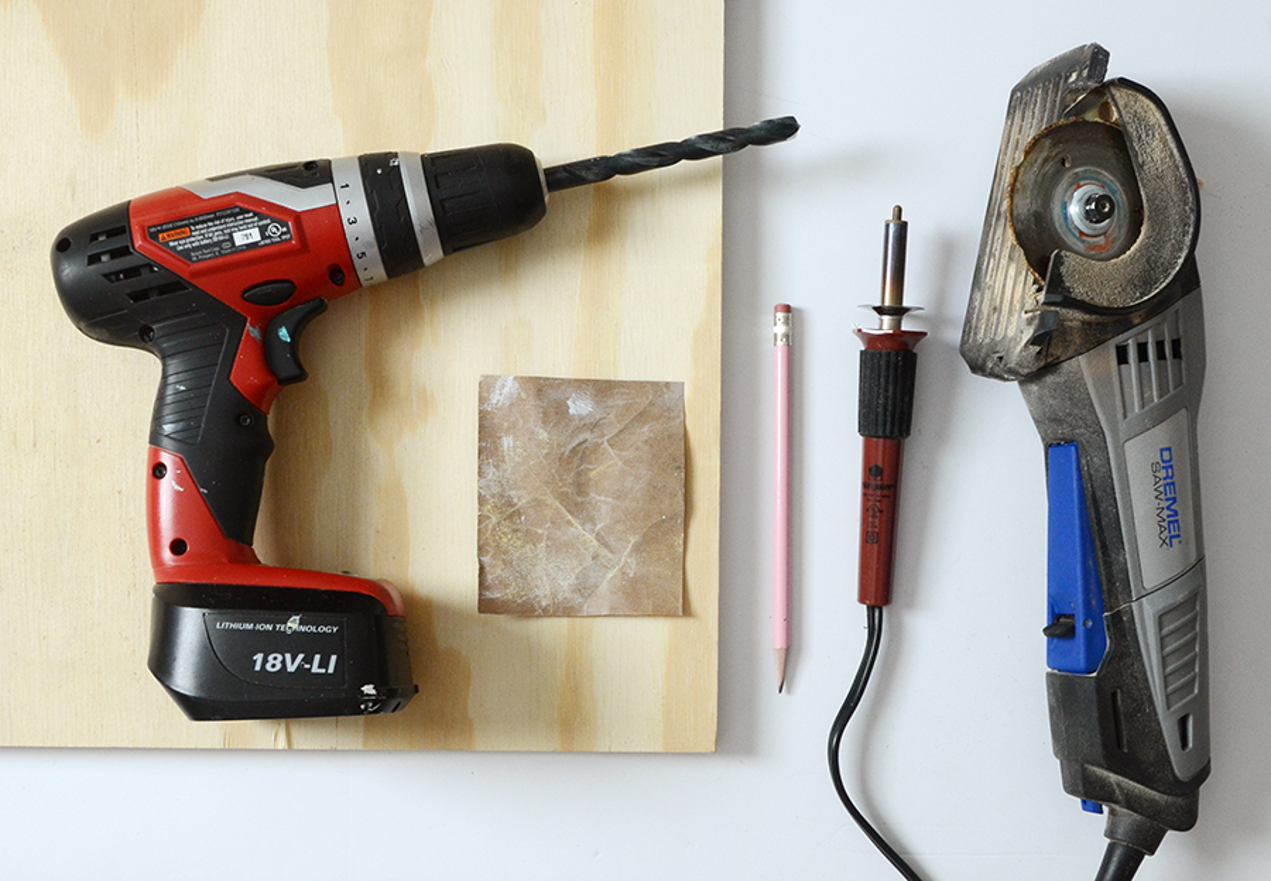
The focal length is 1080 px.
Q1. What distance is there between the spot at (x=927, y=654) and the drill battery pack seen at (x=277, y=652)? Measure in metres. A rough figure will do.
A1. 0.31

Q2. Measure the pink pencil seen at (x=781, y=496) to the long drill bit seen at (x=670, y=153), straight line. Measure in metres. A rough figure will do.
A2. 0.17

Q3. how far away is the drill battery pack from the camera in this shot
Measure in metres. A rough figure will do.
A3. 0.45

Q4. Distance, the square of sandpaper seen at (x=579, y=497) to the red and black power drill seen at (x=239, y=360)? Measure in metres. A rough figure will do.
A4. 0.17

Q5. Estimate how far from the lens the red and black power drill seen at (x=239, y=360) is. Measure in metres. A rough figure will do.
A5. 0.47

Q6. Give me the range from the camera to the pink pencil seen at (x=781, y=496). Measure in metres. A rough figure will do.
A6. 0.52

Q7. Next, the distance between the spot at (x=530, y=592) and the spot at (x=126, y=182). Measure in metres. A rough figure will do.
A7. 0.27

